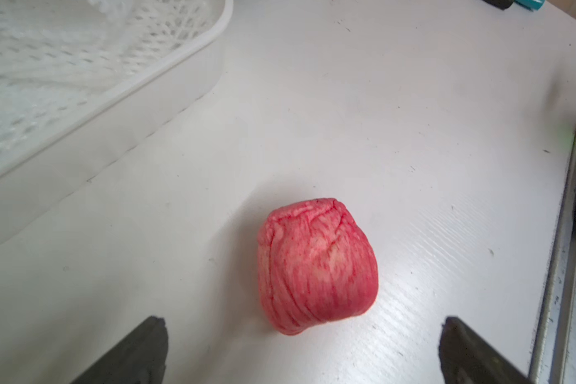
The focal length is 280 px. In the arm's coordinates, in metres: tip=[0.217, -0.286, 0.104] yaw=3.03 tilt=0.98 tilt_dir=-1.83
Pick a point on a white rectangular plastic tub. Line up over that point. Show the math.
White rectangular plastic tub: pixel (162, 89)
Spot straight below the gripper: (282, 331)
Error right in the picture ~ -0.083 m
Error up in the picture ~ 0.128 m
Picture right, in the arm's axes = (cos(yaw), sin(yaw)) = (cos(3.03), sin(3.03)) = (-0.994, 0.111)
Picture up, in the arm's axes = (-sin(yaw), cos(yaw)) = (-0.111, -0.994)
Move = error right * picture right + error up * picture up = -0.083 * (-0.994, 0.111) + 0.128 * (-0.111, -0.994) = (0.068, -0.136) m
Goal = tip + move = (0.217, -0.286) + (0.068, -0.136) = (0.285, -0.422) m
Length of the move = sqrt(0.068**2 + (-0.136)**2) = 0.152 m
Lined up before the move (within 0.02 m)? 0.152 >= 0.02, so no
